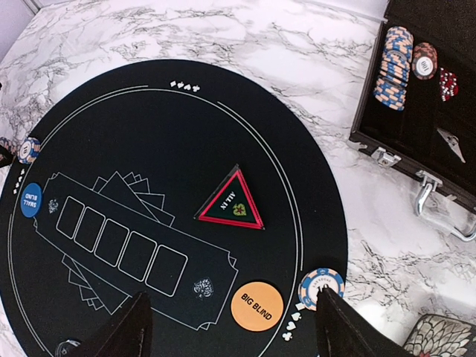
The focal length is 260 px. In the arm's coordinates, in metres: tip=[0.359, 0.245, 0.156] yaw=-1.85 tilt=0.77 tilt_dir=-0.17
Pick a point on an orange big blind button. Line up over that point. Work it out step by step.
Orange big blind button: at (256, 303)
Where the gripper would land: (248, 277)
Error right in the picture ≈ 0.007 m
Error up in the picture ≈ -0.025 m
Picture right, in the arm's axes = (cos(yaw), sin(yaw)) = (cos(-1.85), sin(-1.85)) = (-0.276, -0.961)
Picture up, in the arm's axes = (-sin(yaw), cos(yaw)) = (0.961, -0.276)
Move = error right × picture right + error up × picture up = 0.007 × (-0.276, -0.961) + (-0.025) × (0.961, -0.276) = (-0.026, 0.000) m
Goal = tip + move = (0.359, 0.245) + (-0.026, 0.000) = (0.333, 0.245) m
Distance to move = √((-0.026)² + 0.000²) = 0.026 m
Lined up to begin with (within 0.02 m)? 0.026 ≥ 0.02, so no
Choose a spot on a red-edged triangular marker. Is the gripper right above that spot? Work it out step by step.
Red-edged triangular marker: at (230, 206)
Where the gripper would land: (248, 277)
Error right in the picture ≈ -0.015 m
Error up in the picture ≈ 0.068 m
Picture right, in the arm's axes = (cos(yaw), sin(yaw)) = (cos(-1.85), sin(-1.85)) = (-0.276, -0.961)
Picture up, in the arm's axes = (-sin(yaw), cos(yaw)) = (0.961, -0.276)
Move = error right × picture right + error up × picture up = -0.015 × (-0.276, -0.961) + 0.068 × (0.961, -0.276) = (0.069, -0.004) m
Goal = tip + move = (0.359, 0.245) + (0.069, -0.004) = (0.428, 0.241) m
Distance to move = √(0.069² + (-0.004)²) = 0.069 m
Lined up (within 0.02 m)? 0.069 ≥ 0.02, so no
